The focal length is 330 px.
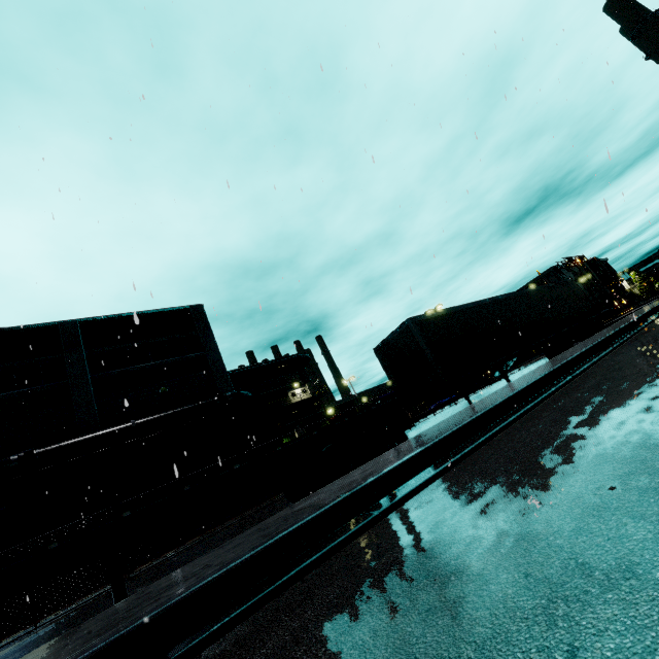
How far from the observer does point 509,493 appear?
213 centimetres

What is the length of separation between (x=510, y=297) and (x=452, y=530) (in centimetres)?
1677

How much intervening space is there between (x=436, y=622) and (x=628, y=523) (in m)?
0.82

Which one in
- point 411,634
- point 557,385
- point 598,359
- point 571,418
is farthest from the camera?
point 598,359

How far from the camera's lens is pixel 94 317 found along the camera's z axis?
21.9 m

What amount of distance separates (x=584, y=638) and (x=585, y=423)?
8.19 feet

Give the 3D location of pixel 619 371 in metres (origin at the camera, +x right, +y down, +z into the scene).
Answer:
(3.99, 0.57, 4.53)

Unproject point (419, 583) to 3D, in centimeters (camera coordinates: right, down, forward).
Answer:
(43, 122, 158)

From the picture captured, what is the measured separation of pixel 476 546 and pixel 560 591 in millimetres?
629

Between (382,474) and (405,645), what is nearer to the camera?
(405,645)

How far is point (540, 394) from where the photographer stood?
5.58 metres

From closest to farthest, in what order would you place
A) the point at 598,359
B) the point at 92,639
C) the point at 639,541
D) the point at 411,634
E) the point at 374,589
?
1. the point at 639,541
2. the point at 411,634
3. the point at 374,589
4. the point at 92,639
5. the point at 598,359

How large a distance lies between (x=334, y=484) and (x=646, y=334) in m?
7.78

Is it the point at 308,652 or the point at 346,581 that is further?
the point at 346,581

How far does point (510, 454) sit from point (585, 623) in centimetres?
239

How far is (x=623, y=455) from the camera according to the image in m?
1.85

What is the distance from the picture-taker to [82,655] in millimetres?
2127

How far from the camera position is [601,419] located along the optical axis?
2.72 m

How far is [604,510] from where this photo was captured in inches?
55.6

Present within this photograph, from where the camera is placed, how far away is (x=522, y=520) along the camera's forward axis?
1.69 metres

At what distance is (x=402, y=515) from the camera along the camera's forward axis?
9.39 feet

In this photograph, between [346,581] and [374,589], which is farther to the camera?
[346,581]

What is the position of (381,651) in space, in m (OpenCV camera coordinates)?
(0.19, 1.20, 1.23)
